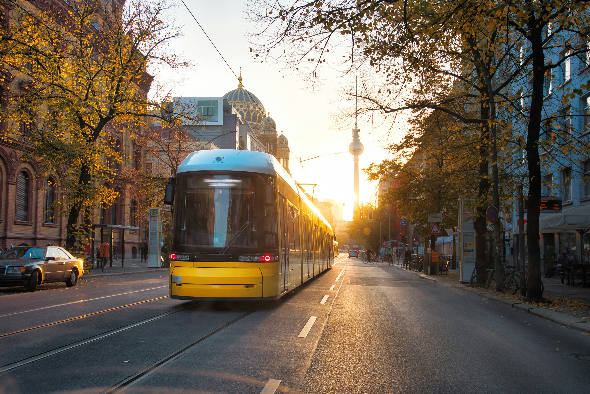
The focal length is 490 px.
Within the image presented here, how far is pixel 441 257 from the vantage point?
3459cm

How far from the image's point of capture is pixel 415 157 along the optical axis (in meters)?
28.8

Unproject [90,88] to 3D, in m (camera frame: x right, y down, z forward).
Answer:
(-9.14, -4.86, 22.14)

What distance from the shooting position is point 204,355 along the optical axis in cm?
602

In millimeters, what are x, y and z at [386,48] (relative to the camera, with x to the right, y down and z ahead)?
(1825, -2961, 9898)

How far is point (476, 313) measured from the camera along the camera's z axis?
451 inches

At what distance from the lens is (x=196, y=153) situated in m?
10.9

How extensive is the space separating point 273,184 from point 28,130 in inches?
825

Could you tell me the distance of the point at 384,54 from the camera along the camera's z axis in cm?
1003

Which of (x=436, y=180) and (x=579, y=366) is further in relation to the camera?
(x=436, y=180)

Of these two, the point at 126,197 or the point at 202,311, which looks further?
the point at 126,197

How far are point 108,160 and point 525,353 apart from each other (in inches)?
1552

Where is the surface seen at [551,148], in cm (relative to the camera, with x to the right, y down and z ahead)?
(832, -156, 1603)

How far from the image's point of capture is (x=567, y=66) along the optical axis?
26.6 m

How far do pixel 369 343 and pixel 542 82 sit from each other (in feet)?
32.3

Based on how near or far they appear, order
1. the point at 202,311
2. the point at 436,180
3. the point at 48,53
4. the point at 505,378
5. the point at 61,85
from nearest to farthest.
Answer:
1. the point at 505,378
2. the point at 202,311
3. the point at 48,53
4. the point at 61,85
5. the point at 436,180

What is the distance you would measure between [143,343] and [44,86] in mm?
19501

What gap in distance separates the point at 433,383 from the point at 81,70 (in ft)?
70.6

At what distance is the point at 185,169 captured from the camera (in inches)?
409

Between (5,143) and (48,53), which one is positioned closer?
(48,53)

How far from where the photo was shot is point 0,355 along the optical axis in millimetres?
5844

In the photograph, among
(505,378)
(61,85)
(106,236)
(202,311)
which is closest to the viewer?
(505,378)

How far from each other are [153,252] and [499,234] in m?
22.8
